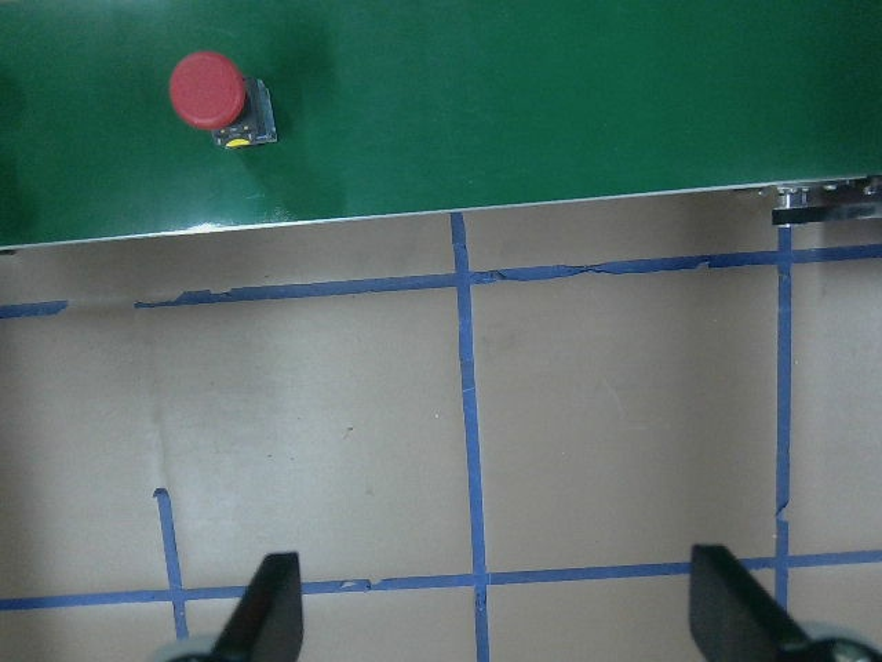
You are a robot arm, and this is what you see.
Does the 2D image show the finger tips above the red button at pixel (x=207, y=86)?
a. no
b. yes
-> a
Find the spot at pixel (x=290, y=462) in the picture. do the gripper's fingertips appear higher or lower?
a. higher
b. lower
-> b
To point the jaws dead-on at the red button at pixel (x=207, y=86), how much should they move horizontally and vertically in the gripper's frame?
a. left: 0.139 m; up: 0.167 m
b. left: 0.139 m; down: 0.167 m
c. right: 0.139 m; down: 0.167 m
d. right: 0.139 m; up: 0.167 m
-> a
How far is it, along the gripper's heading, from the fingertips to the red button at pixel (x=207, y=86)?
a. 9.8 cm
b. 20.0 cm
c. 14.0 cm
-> b
